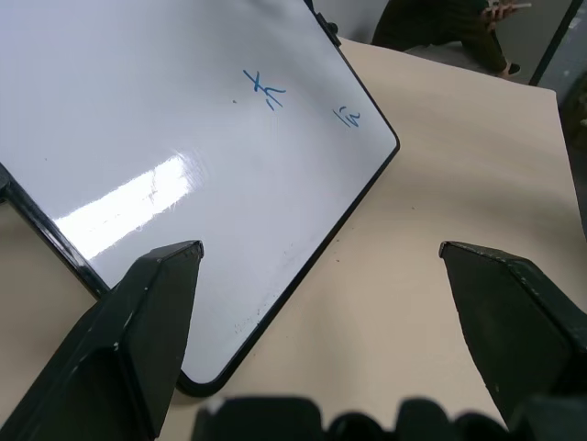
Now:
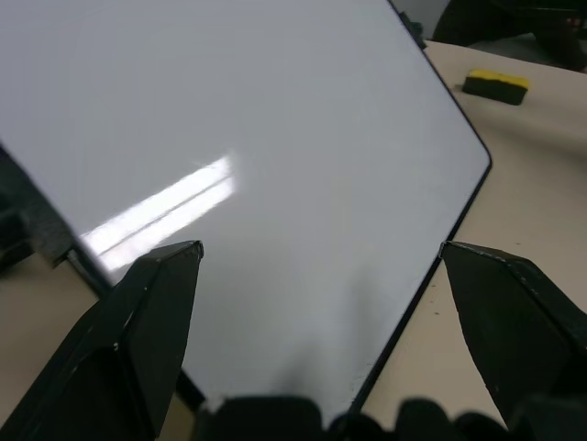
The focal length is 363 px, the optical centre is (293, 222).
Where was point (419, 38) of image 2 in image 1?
[334, 36]
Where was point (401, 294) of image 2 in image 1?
[307, 245]
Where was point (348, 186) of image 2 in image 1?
[262, 155]
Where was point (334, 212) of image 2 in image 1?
[247, 176]
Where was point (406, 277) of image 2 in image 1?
[312, 232]
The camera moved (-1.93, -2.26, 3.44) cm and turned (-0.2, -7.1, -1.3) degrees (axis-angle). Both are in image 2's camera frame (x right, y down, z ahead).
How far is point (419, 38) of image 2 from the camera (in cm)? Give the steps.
Match in image 1: (334, 36)
Lens distortion: small
With the camera's turn undone = (334, 36) rotated by (0.2, 7.1, 1.3) degrees = (385, 32)
Disparity in x = 385 − 419 = -34 px
Pixels from centre = 385 − 293 = 92 px
Depth = (focal length × move right − pixels from centre × move ahead) / disparity = (363 × (-1.93) − 92 × 3.44) / (-34) = (-700.59 − 316.48) / (-34) = -1017.07 / (-34) = 29.9 cm
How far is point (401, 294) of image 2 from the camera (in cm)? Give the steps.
Match in image 1: (307, 245)
Lens distortion: small
With the camera's turn undone = (307, 245) rotated by (0.2, 7.1, 1.3) degrees = (352, 245)
Disparity in x = 352 − 401 = -49 px
Pixels from centre = 352 − 293 = 59 px
Depth = (focal length × move right − pixels from centre × move ahead) / disparity = (363 × (-1.93) − 59 × 3.44) / (-49) = (-700.59 − 202.96) / (-49) = -903.55 / (-49) = 18.4 cm
